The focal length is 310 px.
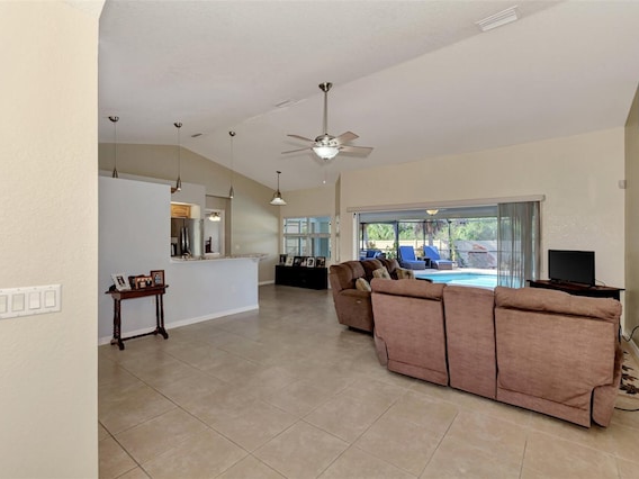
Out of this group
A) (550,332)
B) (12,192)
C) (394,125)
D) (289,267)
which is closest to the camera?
(12,192)

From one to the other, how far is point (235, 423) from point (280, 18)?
3029 mm

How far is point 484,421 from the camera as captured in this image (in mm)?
2305

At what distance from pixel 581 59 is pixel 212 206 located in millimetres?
7766

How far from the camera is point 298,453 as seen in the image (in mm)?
2032

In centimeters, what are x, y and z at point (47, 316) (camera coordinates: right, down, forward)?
(-120, 34, 145)

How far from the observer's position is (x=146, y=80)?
3.36 metres

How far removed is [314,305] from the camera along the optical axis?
6.51 meters

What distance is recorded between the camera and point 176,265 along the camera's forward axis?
5.01 metres

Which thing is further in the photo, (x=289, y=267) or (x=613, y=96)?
(x=289, y=267)

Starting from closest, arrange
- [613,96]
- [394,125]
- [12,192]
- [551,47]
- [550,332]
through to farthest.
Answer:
[12,192], [550,332], [551,47], [613,96], [394,125]

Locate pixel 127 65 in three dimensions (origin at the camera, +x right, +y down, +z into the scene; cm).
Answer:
(-179, -163, 302)

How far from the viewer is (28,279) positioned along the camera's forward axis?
1.40 m

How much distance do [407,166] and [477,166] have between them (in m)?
1.40

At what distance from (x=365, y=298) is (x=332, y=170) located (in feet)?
13.3

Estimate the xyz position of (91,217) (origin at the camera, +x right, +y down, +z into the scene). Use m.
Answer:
(-1.09, -0.11, 1.55)

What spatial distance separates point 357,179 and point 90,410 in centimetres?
652

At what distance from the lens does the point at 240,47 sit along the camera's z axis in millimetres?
2699

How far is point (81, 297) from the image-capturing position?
1534 mm

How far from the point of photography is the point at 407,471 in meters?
1.83

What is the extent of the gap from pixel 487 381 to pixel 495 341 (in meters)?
0.39

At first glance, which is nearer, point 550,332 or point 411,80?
point 550,332
